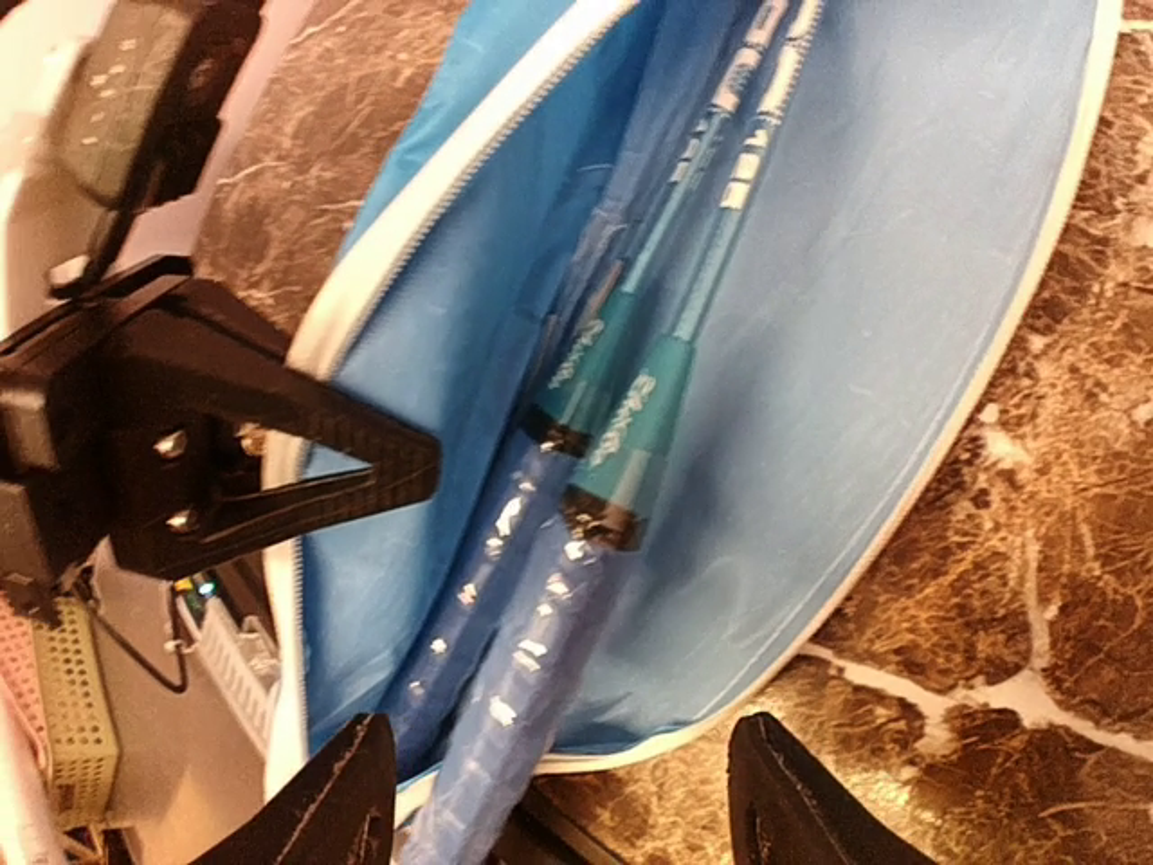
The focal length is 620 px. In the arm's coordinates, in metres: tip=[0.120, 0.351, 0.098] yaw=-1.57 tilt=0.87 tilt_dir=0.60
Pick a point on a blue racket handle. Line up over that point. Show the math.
Blue racket handle: at (526, 683)
Spot straight below the gripper: (735, 671)
Offset right in the image ≈ -0.038 m
Offset up in the image ≈ 0.002 m
Image right, in the arm's axes = (cos(yaw), sin(yaw)) = (cos(-1.57), sin(-1.57)) = (0.001, -1.000)
Image up, in the arm's axes = (-sin(yaw), cos(yaw)) = (1.000, 0.001)
Move = offset right * image right + offset up * image up = -0.038 * (0.001, -1.000) + 0.002 * (1.000, 0.001) = (0.002, 0.038) m
Target = tip + move = (0.120, 0.351) + (0.002, 0.038) = (0.122, 0.389) m
Length of the move = sqrt(0.002^2 + 0.038^2) = 0.038 m
Lined up to begin with (within 0.02 m)? 0.038 >= 0.02, so no
